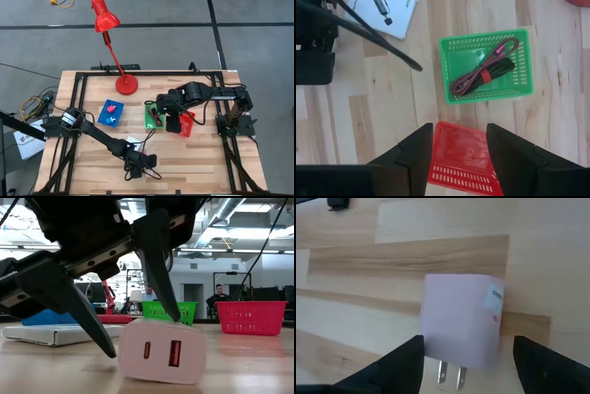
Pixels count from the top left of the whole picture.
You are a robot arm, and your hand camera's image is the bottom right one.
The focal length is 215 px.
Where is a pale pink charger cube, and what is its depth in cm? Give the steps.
Position in the image: (460, 326)
Edge pixels: (421, 328), (499, 335)
Span in pixels = √((499 - 421)² + (335 - 328)²) = 78 px
Physical span ≈ 3.9 cm
Distance = focal length · physical span / span in pixels = 215 · 3.9 / 78 = 10.8 cm
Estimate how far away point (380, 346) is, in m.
0.16
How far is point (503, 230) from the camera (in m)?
0.12
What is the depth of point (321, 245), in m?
0.22
